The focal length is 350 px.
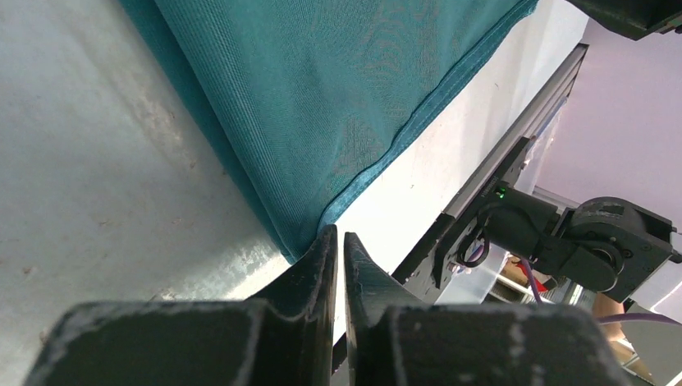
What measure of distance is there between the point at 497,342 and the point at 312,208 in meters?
0.109

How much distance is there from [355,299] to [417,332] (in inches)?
1.86

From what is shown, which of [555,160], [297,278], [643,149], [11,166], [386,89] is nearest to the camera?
[11,166]

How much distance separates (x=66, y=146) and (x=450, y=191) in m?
0.259

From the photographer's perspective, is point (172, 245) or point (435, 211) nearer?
point (172, 245)

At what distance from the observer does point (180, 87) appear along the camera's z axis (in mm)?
84

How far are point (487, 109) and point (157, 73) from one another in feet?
0.837

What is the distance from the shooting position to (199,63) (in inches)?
3.15

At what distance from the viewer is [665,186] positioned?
1.790ft

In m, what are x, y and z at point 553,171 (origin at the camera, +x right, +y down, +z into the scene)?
(0.400, -0.041, 0.657)

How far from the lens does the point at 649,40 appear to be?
45.8 cm

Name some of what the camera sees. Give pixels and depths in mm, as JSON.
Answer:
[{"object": "cloth", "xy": [338, 80], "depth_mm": 123}]

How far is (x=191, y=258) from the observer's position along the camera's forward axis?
108 mm

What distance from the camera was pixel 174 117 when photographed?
3.39 inches

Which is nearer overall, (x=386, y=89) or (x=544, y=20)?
(x=386, y=89)

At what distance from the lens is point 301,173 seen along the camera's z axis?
12.4 centimetres

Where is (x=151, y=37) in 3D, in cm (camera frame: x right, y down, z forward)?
(-4.0, -3.3, 7.5)

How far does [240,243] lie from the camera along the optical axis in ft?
0.403
